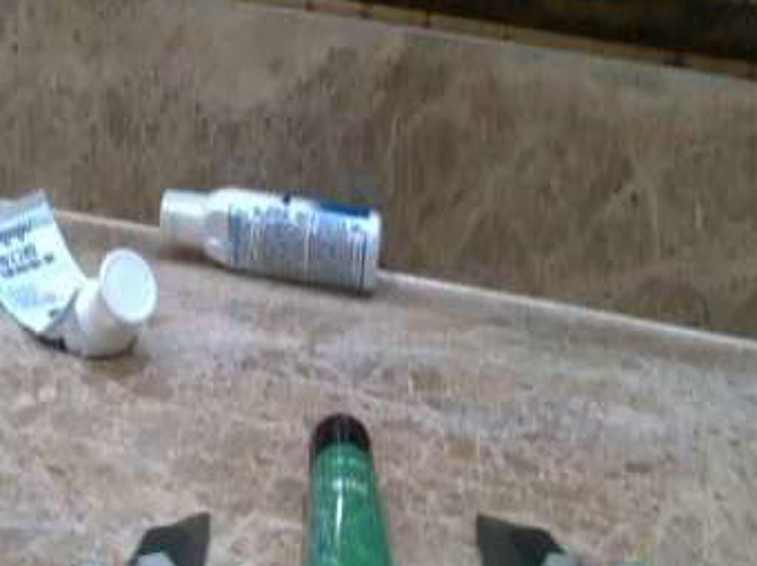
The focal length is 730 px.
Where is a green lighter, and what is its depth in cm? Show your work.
Position in the image: (349, 529)
Edge pixels: (307, 519), (385, 519)
Apparent size = 385 - 307 = 78 px
Physical size ~ 2.5 cm
Distance = focal length * physical size / apparent size = 730 * 2.5 / 78 = 23.4 cm
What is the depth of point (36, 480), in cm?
26.3
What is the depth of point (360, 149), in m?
0.48
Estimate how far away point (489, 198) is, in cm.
47.0
